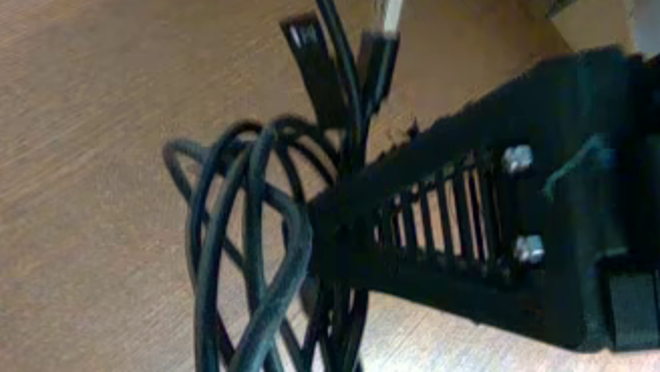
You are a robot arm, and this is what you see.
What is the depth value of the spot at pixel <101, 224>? 415 millimetres, roughly.
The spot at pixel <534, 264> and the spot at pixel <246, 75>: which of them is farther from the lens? The more distant is the spot at pixel <246, 75>.
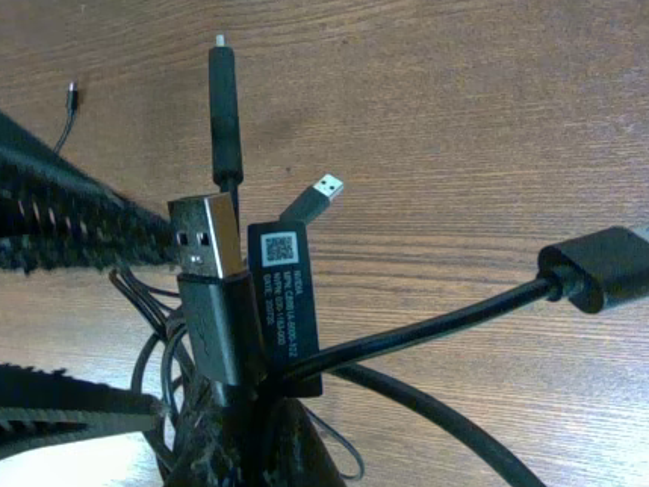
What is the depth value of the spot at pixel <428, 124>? 317 millimetres, roughly.
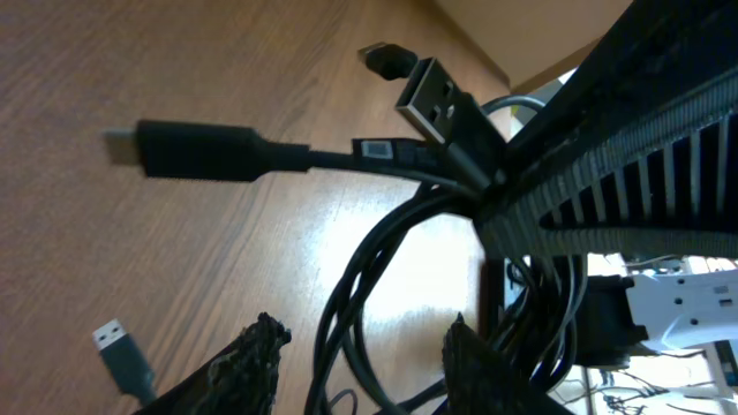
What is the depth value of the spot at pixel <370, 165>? 92 millimetres, roughly.
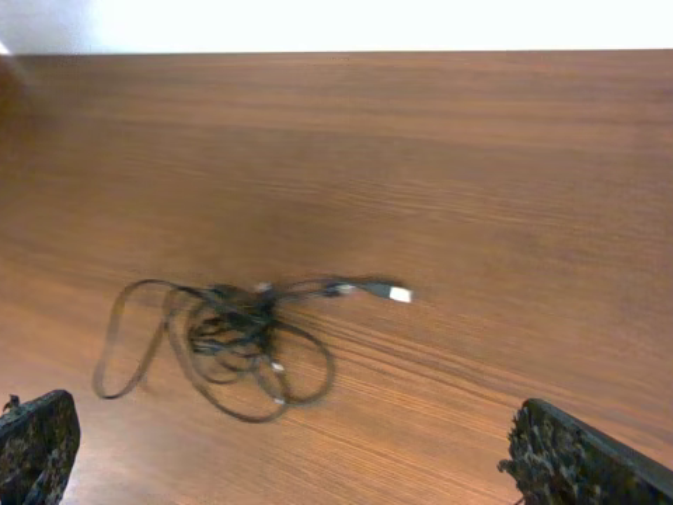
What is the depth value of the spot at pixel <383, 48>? 627 millimetres, roughly.
